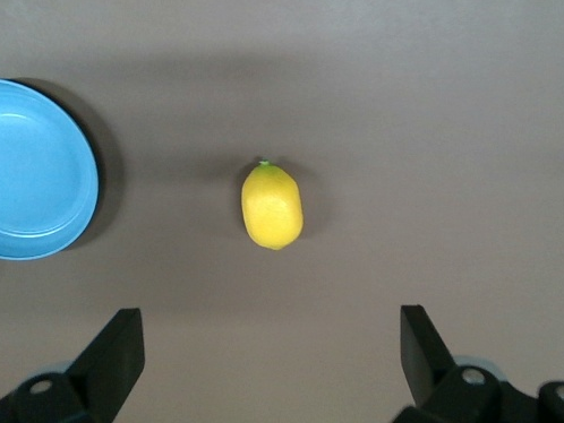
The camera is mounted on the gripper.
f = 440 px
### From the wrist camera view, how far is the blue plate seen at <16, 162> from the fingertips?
~0.427 m

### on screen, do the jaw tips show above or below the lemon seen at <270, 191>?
below

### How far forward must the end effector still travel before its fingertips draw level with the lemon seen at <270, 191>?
~0.257 m

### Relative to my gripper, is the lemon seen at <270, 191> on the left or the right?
left

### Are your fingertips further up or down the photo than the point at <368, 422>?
up

